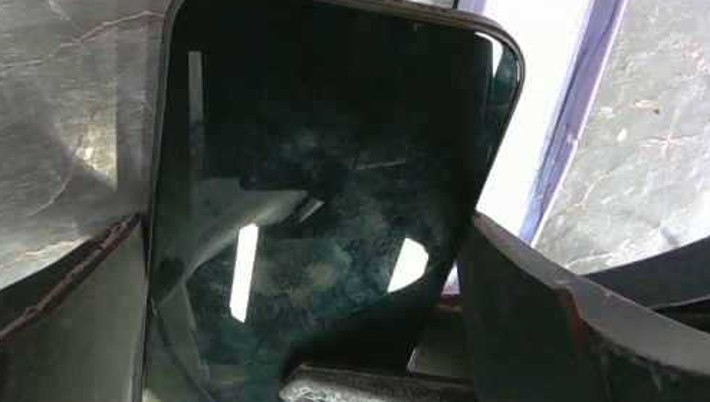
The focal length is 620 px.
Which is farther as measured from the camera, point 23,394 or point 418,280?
point 418,280

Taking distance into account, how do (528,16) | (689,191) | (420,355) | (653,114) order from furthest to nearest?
(689,191)
(653,114)
(528,16)
(420,355)

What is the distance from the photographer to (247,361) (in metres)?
0.162

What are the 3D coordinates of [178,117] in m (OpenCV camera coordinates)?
(-0.035, -0.016, 0.118)

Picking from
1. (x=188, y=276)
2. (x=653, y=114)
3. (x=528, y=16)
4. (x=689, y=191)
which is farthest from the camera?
(x=689, y=191)

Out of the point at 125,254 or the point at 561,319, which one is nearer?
the point at 561,319

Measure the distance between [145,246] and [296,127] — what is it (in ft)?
0.147

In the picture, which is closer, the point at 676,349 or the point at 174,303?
the point at 676,349

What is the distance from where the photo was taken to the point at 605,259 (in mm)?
369

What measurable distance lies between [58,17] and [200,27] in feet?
0.097

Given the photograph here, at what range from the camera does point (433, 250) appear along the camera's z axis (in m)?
0.147

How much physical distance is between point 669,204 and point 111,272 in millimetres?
364

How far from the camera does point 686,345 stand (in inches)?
3.01

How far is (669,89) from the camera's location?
12.02 inches

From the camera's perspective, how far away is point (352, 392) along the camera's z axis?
158 mm

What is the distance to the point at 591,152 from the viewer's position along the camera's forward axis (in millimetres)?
286

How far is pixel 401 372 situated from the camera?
6.25 inches

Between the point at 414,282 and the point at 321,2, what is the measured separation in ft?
0.241

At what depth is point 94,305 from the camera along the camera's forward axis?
0.104m

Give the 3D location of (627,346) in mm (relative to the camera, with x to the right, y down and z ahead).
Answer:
(31, 17, 76)

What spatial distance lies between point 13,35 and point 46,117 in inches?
0.72

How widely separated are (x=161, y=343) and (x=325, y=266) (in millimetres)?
47

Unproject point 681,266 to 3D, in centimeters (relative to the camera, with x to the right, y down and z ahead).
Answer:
(7.7, 1.5, 15.5)
